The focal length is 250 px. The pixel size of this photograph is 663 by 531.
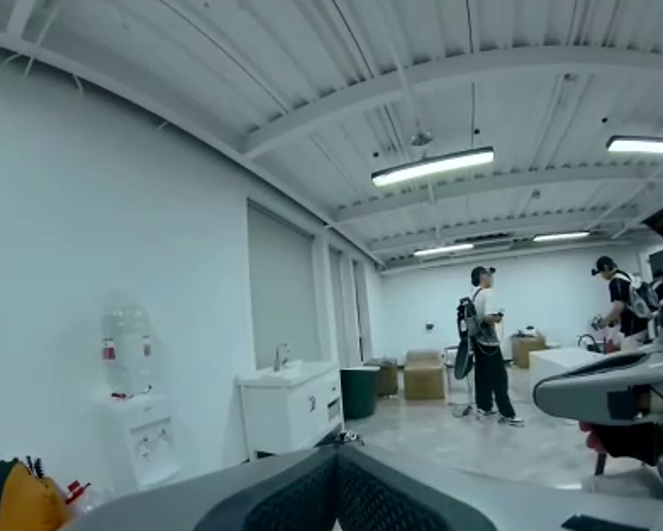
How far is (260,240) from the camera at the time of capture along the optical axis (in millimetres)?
2726

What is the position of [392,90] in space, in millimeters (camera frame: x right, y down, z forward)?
(413, -1242, 1686)

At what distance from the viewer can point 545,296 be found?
14.527 feet

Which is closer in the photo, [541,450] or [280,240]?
[541,450]

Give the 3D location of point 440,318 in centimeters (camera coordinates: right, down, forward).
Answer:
(218.4, 99.4, 482.3)

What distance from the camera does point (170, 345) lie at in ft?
4.698

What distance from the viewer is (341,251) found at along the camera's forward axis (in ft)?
15.376

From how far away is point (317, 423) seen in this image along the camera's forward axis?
1941 mm

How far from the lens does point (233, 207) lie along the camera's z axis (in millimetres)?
2279

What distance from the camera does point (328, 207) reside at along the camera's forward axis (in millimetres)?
3733

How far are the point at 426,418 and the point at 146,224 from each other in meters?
3.289

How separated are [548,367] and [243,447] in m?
3.390

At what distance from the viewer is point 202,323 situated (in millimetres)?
1708

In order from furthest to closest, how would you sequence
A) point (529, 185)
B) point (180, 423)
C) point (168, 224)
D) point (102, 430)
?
point (529, 185)
point (168, 224)
point (180, 423)
point (102, 430)

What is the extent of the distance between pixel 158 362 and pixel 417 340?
467.0 cm

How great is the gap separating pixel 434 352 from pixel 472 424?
1.736 meters

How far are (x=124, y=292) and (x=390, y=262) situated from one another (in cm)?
475.5

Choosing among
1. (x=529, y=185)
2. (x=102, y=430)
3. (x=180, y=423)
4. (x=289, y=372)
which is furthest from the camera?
(x=529, y=185)

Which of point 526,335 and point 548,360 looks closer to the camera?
point 548,360

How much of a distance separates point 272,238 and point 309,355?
153.5 cm

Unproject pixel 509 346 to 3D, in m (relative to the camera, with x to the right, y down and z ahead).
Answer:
(3.771, 1.553, 4.546)

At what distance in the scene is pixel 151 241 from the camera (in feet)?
4.923

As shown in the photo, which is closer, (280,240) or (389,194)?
(280,240)
